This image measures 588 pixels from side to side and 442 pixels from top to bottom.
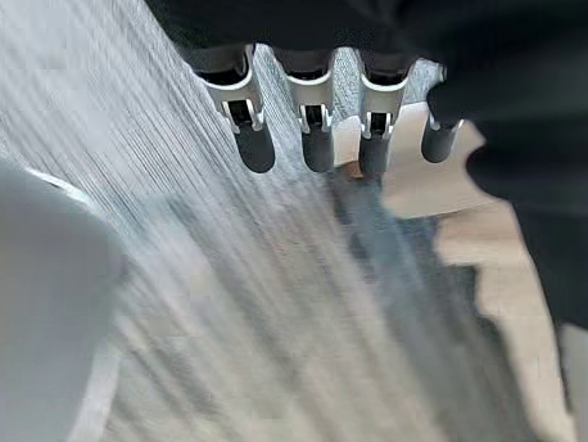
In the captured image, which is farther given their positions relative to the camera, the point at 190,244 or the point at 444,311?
the point at 444,311

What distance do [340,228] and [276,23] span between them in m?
0.523

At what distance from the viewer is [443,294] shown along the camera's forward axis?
2.130 feet

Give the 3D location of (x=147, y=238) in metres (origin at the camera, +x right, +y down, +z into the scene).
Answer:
(-0.195, 0.024, 0.556)

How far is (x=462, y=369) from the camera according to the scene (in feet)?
2.236

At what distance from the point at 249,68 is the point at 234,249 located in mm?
466

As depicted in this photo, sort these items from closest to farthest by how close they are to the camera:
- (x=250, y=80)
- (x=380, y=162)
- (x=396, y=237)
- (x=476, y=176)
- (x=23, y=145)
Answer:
(x=476, y=176), (x=250, y=80), (x=380, y=162), (x=23, y=145), (x=396, y=237)

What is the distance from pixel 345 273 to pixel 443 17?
56.4cm

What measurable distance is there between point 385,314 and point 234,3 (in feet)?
1.995

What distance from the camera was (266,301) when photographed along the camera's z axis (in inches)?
23.15

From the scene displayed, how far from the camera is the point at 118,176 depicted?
0.548 m

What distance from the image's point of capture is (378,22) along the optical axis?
2.73 inches

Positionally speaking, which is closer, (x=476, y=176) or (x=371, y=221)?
(x=476, y=176)

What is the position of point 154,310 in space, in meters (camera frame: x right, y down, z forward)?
(-0.189, 0.124, 0.566)

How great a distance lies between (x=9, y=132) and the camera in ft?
1.736

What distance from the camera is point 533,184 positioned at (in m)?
0.060

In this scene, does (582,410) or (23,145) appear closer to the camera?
(582,410)

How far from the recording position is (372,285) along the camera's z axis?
617 mm

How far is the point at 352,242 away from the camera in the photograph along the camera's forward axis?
60.1cm

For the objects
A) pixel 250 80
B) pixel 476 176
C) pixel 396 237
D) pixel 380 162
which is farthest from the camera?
pixel 396 237

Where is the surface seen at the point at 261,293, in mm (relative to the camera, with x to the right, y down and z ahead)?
(-47, 108, 586)

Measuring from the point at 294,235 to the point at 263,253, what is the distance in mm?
52

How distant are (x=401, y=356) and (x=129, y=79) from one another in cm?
58.3
